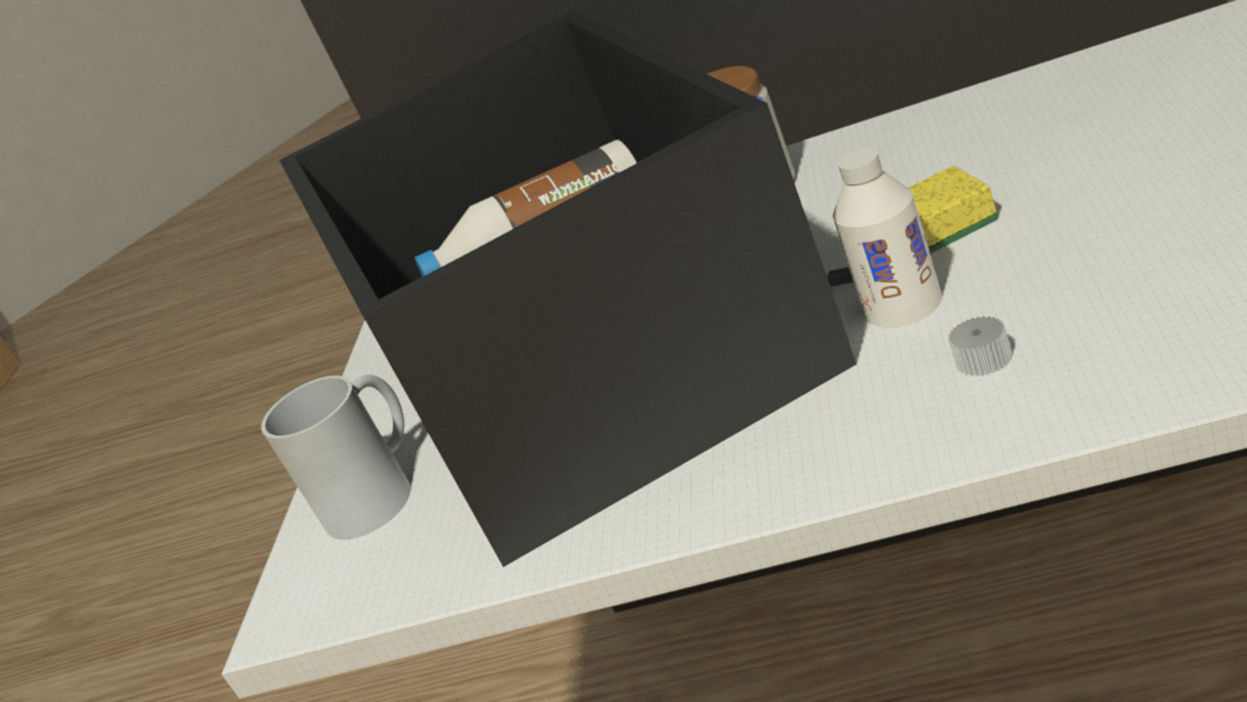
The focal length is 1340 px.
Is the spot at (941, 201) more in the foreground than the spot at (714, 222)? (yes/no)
No

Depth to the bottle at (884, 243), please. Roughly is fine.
978 millimetres

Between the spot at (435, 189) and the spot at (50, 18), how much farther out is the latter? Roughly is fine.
2785 millimetres

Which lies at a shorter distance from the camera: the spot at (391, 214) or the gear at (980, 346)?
The gear at (980, 346)

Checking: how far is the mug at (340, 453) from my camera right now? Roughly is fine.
1018 millimetres

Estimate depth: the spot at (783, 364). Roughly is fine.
973 millimetres

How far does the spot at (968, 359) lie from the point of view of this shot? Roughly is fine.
928 millimetres

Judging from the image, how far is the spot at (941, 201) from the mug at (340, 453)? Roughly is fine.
516 millimetres

